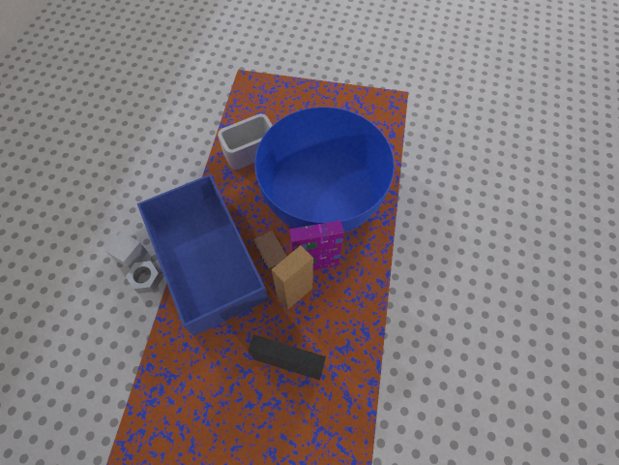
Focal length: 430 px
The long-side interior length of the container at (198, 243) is 19 cm.
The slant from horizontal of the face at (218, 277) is 0°.
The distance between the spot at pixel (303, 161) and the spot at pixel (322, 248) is 20 cm.
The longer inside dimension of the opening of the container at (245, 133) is 7 cm.
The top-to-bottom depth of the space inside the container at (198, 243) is 5 cm.
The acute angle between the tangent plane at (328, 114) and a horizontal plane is 87°.
